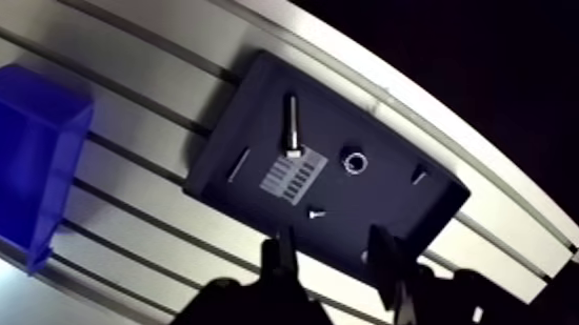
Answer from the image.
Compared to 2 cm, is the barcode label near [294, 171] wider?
Yes
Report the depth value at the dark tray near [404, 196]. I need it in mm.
About 343 mm
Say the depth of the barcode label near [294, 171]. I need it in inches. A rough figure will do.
About 13 in
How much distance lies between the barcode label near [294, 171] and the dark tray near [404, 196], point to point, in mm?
About 102 mm
